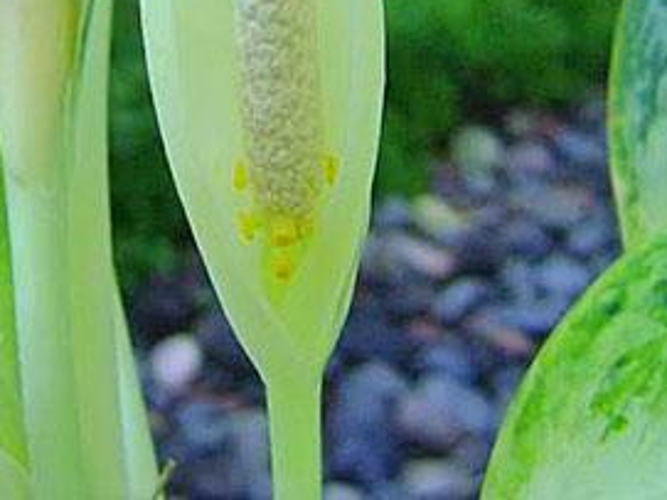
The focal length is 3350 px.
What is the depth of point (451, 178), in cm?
145.4
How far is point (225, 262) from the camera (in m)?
0.64
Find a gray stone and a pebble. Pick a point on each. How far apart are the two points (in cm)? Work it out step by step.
Gray stone: pixel (441, 415), depth ≈ 128.4 cm
Pebble: pixel (365, 427), depth ≈ 126.8 cm
Difference in the image plane ≈ 3.0 cm
Depth difference = 128.4 - 126.8 = 1.6 cm
Distance = sqrt(difference in the image plane^2 + depth difference^2) = sqrt(3.0^2 + 1.6^2) = 3.4 cm
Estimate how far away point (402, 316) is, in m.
1.35
